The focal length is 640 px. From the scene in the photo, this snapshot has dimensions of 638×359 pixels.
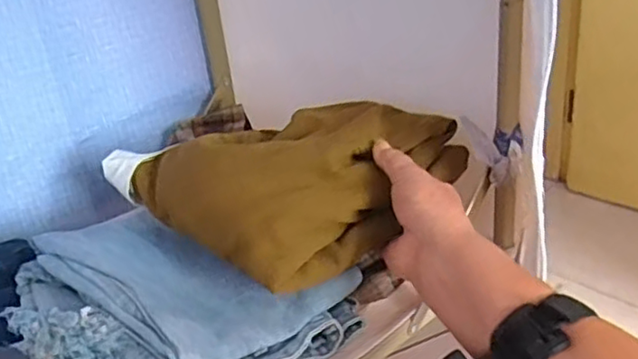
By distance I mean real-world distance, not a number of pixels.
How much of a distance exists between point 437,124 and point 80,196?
1.480ft

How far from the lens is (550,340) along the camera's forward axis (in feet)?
1.204

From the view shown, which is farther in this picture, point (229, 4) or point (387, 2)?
point (229, 4)

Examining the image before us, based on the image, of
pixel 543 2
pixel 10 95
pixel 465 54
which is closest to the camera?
pixel 543 2

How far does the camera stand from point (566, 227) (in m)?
1.776

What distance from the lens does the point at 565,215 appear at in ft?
5.860

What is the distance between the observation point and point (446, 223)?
1.487 ft

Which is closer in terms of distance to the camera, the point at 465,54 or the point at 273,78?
the point at 465,54

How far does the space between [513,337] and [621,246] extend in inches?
58.13

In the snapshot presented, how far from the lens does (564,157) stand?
1838 mm

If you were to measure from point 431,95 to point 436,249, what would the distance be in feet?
0.732

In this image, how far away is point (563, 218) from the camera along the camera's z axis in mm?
1781

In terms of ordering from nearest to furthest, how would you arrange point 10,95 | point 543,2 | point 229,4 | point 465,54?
point 543,2 < point 465,54 < point 10,95 < point 229,4

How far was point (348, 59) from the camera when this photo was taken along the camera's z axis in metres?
0.683

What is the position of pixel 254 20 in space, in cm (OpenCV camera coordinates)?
(-7.7, -19.0, 76.0)

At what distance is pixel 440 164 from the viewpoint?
56.4cm

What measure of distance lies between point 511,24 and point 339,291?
258 millimetres

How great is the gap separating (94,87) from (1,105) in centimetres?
10.5

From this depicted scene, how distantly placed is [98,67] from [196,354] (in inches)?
17.51

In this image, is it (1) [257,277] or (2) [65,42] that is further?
(2) [65,42]

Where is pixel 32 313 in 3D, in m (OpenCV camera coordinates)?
(-0.217, 0.102, 0.485)

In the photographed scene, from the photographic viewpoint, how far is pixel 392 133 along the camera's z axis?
22.05 inches

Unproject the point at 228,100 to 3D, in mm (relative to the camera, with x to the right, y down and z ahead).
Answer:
(-120, -105, 847)
